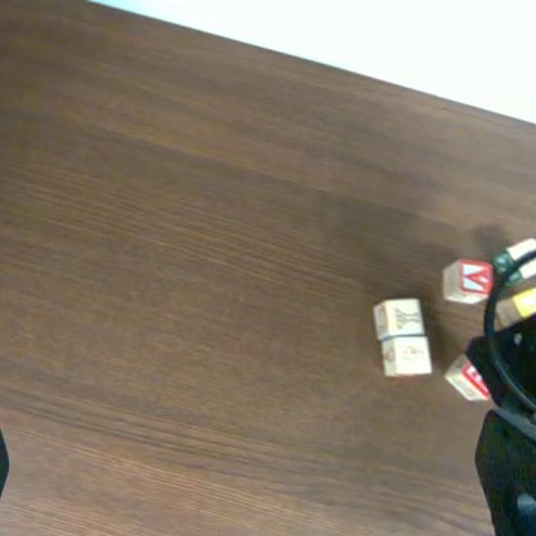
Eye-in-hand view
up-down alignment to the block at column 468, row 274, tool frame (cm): down 12.0
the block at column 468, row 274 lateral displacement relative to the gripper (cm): right 19.7
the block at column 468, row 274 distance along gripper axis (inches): 12.2
